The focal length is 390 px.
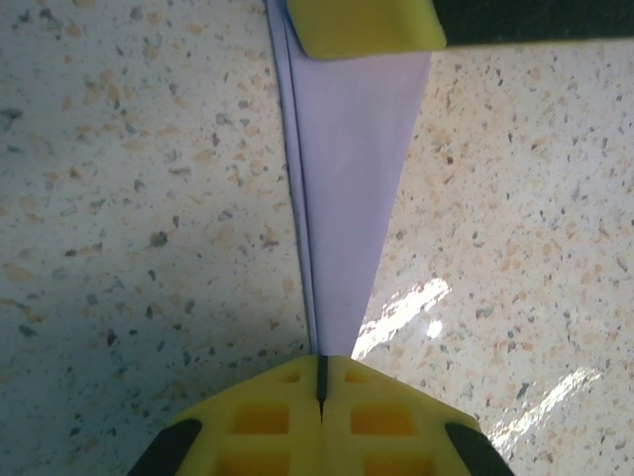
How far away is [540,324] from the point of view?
116mm

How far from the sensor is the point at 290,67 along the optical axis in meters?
0.091

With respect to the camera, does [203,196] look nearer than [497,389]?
Yes

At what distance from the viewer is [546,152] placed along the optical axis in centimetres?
11.5

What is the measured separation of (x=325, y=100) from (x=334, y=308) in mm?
51

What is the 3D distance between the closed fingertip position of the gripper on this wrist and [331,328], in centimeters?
1.2

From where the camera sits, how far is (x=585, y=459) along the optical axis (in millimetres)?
123

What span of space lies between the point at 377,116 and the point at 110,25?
63mm

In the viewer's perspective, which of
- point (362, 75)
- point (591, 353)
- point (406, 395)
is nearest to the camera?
point (406, 395)

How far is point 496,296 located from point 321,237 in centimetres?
5.6

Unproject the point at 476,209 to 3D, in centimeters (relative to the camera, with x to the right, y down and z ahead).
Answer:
(4.5, -0.8, 10.8)

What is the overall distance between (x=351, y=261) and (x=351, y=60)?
0.050 m

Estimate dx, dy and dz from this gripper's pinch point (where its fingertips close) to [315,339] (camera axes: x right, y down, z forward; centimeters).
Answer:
(-0.2, -0.9, 0.2)

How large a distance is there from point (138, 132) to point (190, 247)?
0.089 ft

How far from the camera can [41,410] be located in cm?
7.8

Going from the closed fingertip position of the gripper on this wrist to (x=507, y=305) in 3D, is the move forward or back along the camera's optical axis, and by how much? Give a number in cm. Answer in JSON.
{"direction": "forward", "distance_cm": 1.9}

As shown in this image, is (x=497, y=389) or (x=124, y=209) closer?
(x=124, y=209)

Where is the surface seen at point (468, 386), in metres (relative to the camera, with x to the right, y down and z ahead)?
(0.043, 0.042, 0.109)

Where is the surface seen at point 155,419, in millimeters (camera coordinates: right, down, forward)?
(-36, 40, 85)

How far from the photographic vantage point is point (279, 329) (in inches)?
3.64

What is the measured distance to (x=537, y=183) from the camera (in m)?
0.115

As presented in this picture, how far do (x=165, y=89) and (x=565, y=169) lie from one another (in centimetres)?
11.5

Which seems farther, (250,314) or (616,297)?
(616,297)

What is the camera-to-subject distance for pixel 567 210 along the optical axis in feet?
0.388

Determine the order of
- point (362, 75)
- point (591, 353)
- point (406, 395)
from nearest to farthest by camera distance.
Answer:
1. point (406, 395)
2. point (362, 75)
3. point (591, 353)

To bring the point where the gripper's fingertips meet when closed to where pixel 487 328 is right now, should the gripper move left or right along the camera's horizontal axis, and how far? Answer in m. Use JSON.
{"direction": "right", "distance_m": 0.048}

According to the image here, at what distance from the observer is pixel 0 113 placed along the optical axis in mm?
75
